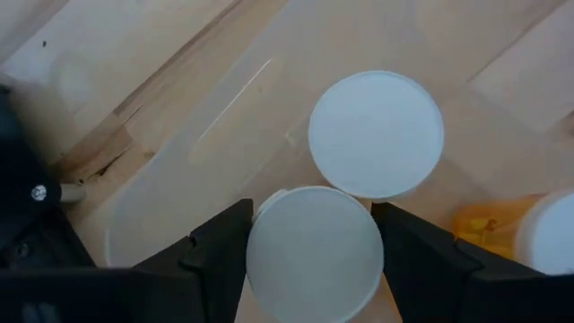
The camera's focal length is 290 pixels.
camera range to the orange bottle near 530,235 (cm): 9
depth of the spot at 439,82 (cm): 17
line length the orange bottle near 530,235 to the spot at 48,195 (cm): 24
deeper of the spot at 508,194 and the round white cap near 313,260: spot at 508,194
